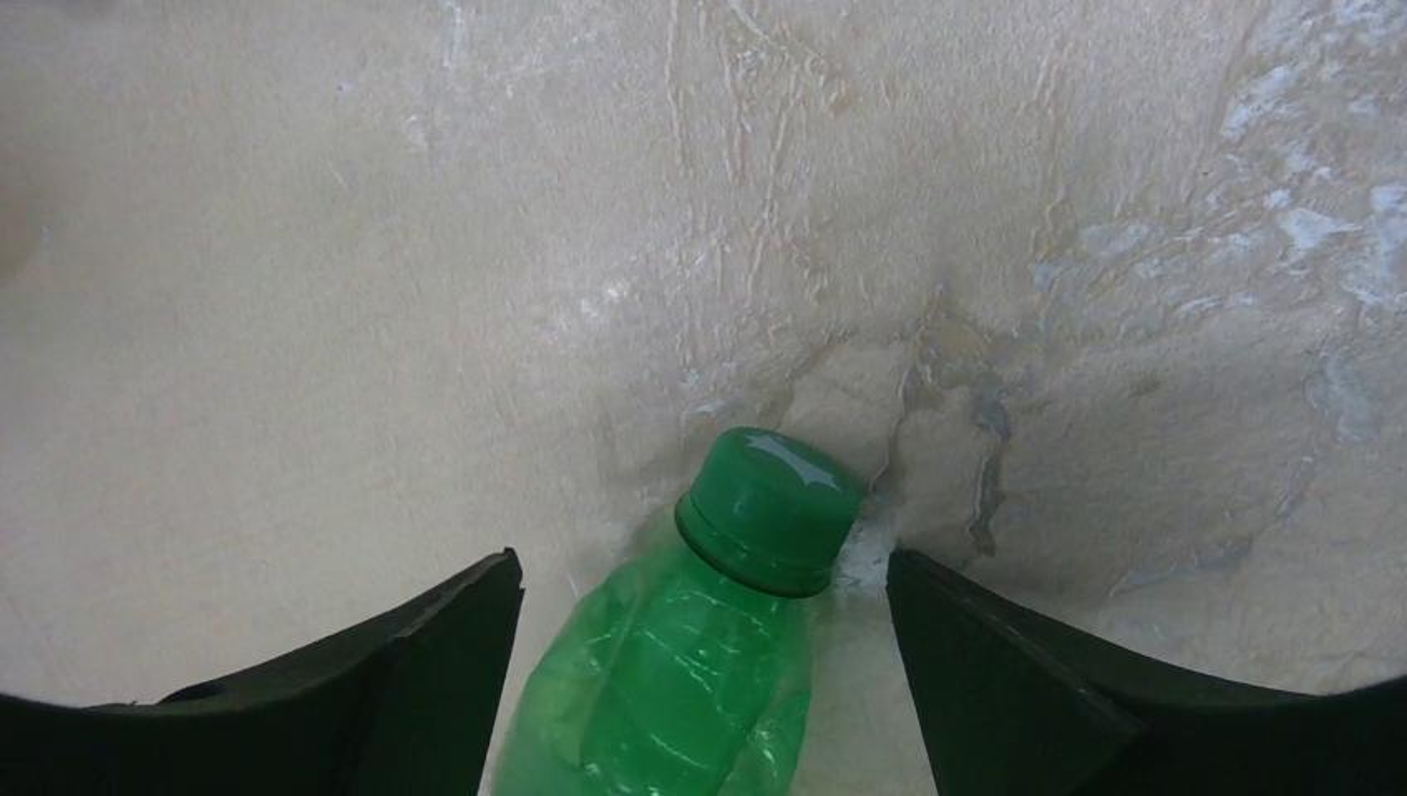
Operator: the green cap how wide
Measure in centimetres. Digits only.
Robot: 3.1
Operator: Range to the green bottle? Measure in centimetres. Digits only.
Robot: 13.1
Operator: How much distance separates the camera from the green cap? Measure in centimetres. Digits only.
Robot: 13.4
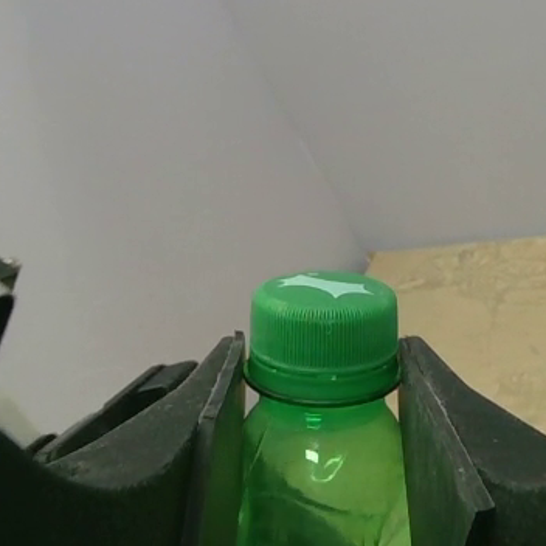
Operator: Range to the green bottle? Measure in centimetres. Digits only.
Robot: 12.3
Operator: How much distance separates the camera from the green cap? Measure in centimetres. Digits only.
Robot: 12.2
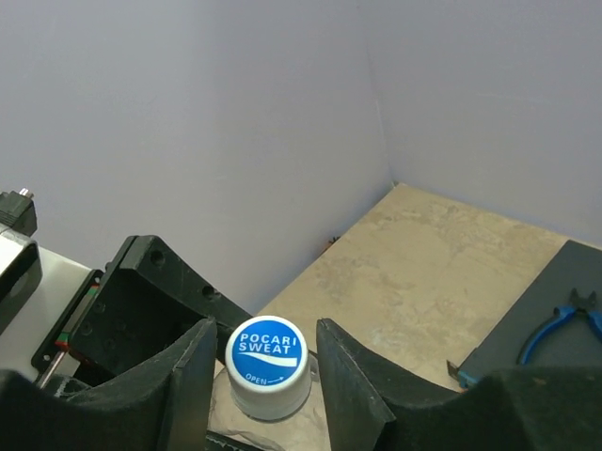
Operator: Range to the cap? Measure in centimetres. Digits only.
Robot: 14.7
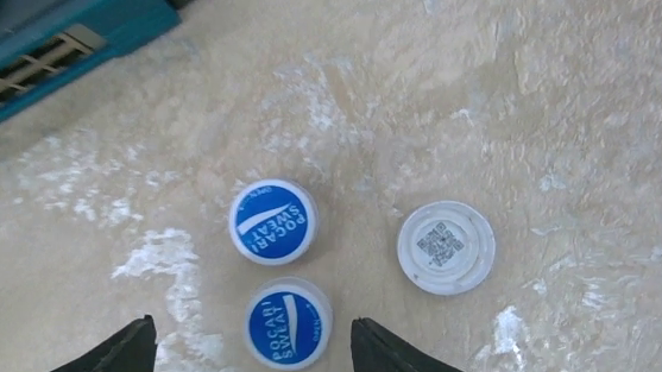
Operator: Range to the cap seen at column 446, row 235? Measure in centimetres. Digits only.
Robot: 17.4
